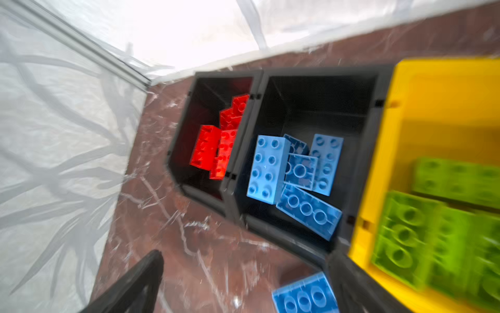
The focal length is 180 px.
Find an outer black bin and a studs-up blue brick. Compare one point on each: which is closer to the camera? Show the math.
Outer black bin: pixel (327, 101), depth ≈ 21.0 cm
Studs-up blue brick: pixel (273, 147), depth ≈ 18.8 cm
Depths: 18.8 < 21.0
Closer: studs-up blue brick
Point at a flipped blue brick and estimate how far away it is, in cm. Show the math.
Pixel: (311, 211)
Opposite edges: (301, 222), (315, 196)
Span in pixels = √((315 - 301)² + (222 - 196)²) = 30 px
Physical span ≈ 3.2 cm
Distance from the camera = focal length · physical span / span in pixels = 180 · 3.2 / 30 = 19.2 cm
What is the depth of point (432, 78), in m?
0.132
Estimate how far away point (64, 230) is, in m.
0.416
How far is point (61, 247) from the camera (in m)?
0.413
